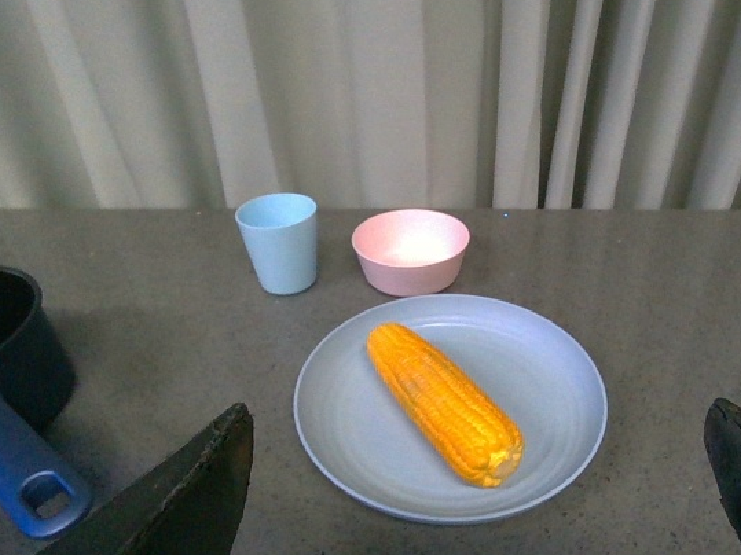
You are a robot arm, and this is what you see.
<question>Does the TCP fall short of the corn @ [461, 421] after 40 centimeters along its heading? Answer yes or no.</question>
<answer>No.</answer>
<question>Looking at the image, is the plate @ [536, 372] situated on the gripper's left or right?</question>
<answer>Right.</answer>
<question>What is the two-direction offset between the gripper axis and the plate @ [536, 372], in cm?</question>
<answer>7.6 centimeters right, 21.0 centimeters down.</answer>
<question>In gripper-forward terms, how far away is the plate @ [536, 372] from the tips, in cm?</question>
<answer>27.9 centimeters.</answer>
